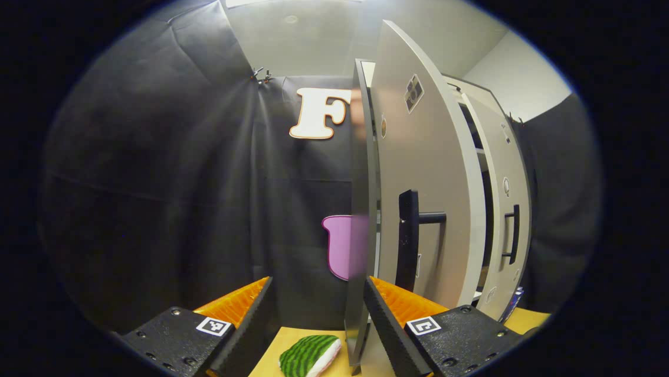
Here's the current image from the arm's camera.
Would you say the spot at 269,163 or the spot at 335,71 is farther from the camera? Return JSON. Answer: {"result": "spot at 335,71"}
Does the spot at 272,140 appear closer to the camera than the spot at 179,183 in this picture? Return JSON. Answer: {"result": false}
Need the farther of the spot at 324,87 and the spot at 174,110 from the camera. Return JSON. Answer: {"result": "spot at 324,87"}
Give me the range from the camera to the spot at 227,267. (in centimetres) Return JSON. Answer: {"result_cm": 43.3}
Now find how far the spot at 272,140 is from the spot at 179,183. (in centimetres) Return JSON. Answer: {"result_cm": 44.5}
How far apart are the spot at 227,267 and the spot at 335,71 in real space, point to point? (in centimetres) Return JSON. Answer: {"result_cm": 108.3}
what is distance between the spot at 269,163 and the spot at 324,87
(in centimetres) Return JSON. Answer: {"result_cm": 47.1}
